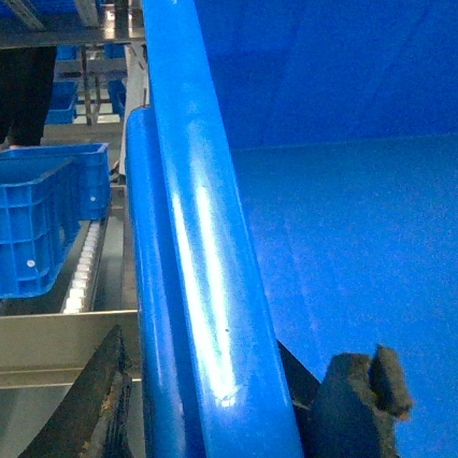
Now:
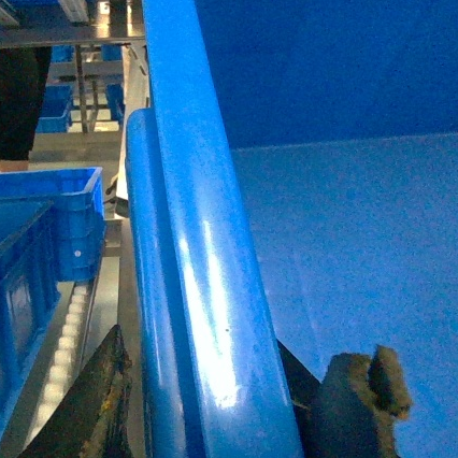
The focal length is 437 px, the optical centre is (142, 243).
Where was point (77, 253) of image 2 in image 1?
[93, 198]
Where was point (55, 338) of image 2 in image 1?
[78, 252]
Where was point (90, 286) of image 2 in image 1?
[102, 223]
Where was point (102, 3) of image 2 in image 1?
[109, 12]
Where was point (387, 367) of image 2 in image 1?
on the gripper
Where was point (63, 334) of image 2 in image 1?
[84, 248]
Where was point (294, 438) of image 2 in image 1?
on the gripper
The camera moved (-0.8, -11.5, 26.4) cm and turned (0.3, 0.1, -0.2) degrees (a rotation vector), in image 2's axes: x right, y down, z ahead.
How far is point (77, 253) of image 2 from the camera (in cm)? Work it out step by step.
Match in image 1: (93, 198)
Lens distortion: small
With the camera's turn undone = (93, 198) rotated by (-0.3, -0.1, 0.2) degrees = (92, 200)
Shift in y = 200 - 253 = -53 px
Pixels from centre = 200 - 243 = -43 px
Depth = (focal length · move down - pixels from centre · move ahead) / shift = (437 · (-11.5) - (-43) · 26.4) / (-53) = (-5025.5 - (-1135.2)) / (-53) = -3890.3 / (-53) = 73.4 cm
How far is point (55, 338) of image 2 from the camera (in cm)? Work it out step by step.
Match in image 1: (78, 252)
Lens distortion: small
With the camera's turn undone = (78, 252) rotated by (-0.3, -0.1, 0.2) degrees = (77, 254)
Shift in y = 254 - 338 = -84 px
Pixels from centre = 254 - 243 = 11 px
Depth = (focal length · move down - pixels from centre · move ahead) / shift = (437 · (-11.5) - 11 · 26.4) / (-84) = (-5025.5 - 290.4) / (-84) = -5315.9 / (-84) = 63.3 cm
